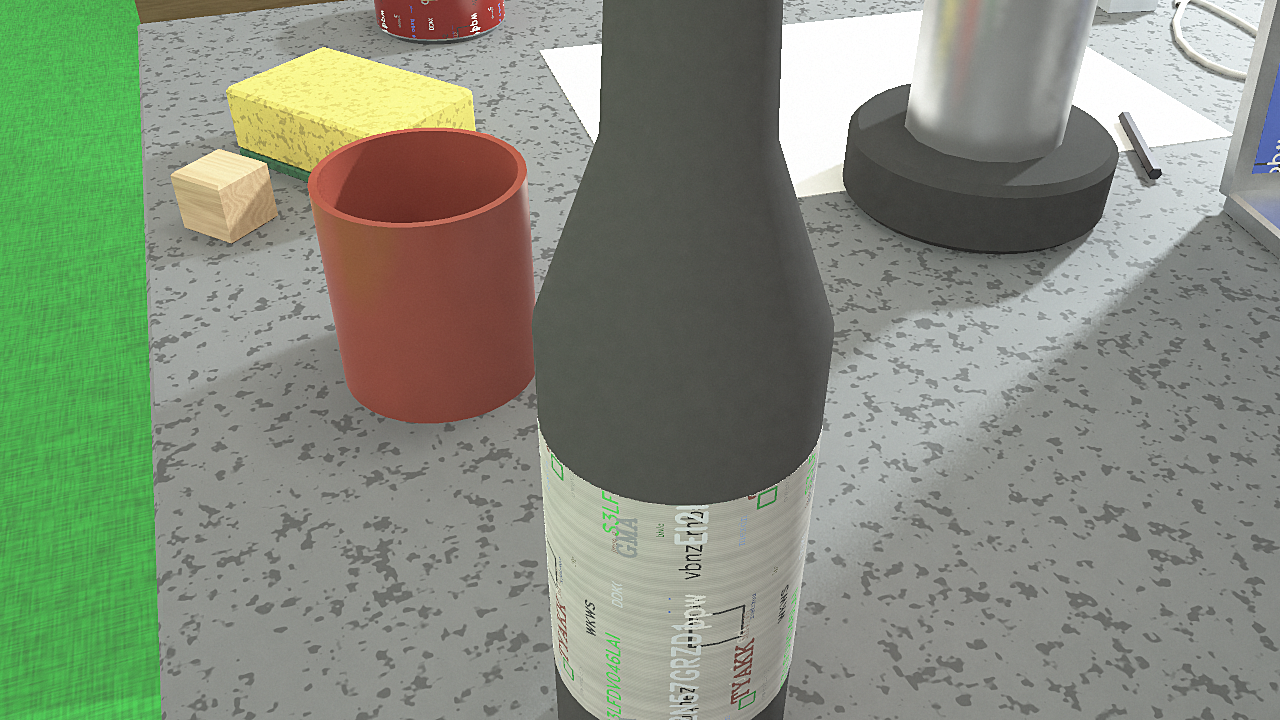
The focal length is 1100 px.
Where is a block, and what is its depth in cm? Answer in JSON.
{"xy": [224, 195], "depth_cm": 49.5}
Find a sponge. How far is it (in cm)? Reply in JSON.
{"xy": [335, 108], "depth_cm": 53.6}
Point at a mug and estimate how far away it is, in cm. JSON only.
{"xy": [430, 280], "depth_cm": 37.0}
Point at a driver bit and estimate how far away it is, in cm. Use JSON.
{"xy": [1140, 145], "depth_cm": 58.1}
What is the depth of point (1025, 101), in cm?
48.3
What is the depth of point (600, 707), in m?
0.26
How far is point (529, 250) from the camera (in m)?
0.40
